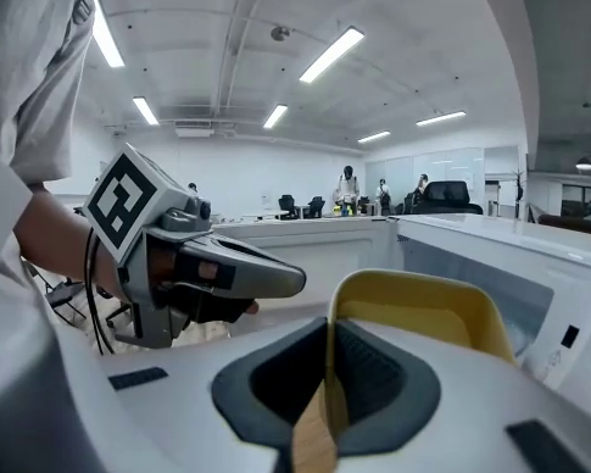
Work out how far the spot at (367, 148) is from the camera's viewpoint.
Around 560.9 centimeters.
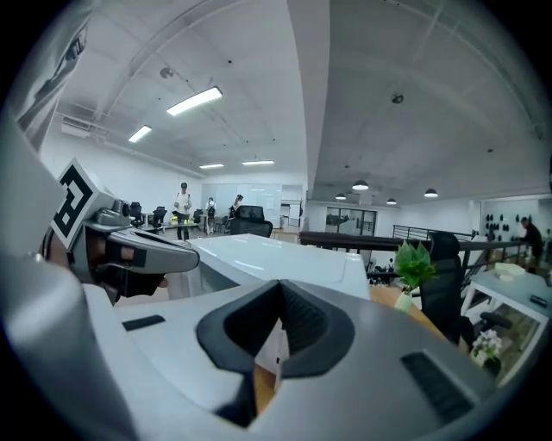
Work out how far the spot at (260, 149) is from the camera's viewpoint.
Around 442.5 centimeters.
